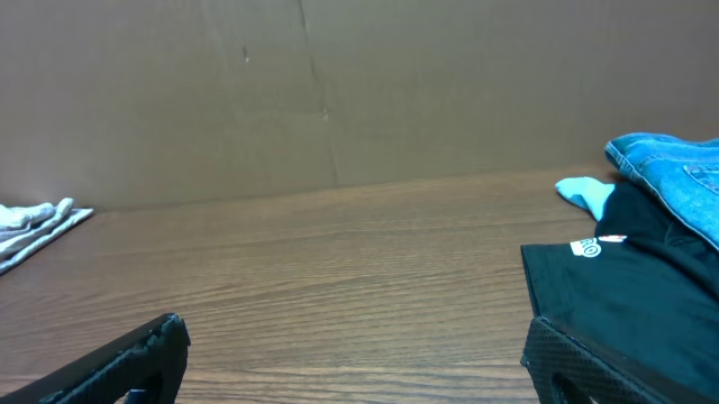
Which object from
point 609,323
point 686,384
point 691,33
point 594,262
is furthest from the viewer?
point 691,33

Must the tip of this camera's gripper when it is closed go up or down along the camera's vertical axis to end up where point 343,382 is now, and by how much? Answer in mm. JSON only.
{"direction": "down", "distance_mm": 112}

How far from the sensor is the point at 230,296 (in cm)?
41.4

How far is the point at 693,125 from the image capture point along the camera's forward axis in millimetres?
544

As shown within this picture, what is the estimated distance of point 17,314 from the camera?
0.45m

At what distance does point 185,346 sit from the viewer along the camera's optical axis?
0.10 meters

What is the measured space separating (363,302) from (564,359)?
304mm

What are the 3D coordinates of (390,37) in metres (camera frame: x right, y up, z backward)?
(0.050, 0.237, -0.528)

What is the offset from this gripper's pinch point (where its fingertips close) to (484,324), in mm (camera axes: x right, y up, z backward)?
(114, -76, -228)

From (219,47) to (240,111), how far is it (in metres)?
0.10

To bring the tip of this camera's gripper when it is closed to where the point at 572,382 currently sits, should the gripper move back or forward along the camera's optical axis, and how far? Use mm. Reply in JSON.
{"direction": "back", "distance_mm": 18}

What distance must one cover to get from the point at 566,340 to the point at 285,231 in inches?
18.86

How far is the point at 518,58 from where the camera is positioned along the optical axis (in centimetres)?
52.5

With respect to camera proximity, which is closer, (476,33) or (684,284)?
(684,284)

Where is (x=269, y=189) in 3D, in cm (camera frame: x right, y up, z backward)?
(-15.8, 2.1, -66.3)

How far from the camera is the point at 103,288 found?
1.542 feet

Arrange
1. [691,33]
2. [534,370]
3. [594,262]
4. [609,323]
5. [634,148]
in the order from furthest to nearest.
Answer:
[691,33] → [634,148] → [594,262] → [609,323] → [534,370]

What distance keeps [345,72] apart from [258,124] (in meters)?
0.17

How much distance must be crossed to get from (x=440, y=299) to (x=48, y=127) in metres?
0.74

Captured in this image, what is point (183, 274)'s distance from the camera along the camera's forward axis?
47.3cm

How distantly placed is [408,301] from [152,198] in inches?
22.22

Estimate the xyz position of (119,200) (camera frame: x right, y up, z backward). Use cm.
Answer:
(-46.3, 0.1, -70.7)

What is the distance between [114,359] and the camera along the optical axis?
0.07 meters

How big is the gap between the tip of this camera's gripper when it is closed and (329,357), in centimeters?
24.5

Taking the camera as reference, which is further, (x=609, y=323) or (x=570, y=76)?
(x=570, y=76)

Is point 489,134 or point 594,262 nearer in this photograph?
point 594,262

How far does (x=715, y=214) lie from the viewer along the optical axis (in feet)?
1.09
